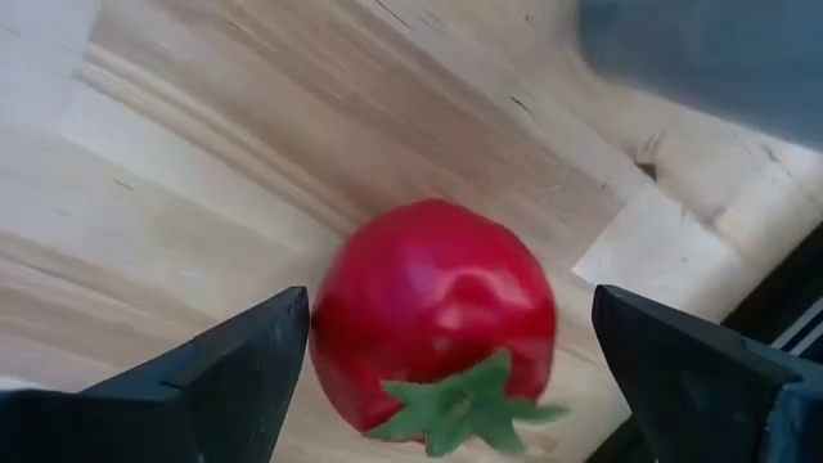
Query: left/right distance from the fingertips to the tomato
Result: 0.7 cm left
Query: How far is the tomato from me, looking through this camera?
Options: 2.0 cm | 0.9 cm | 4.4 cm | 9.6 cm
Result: 9.6 cm
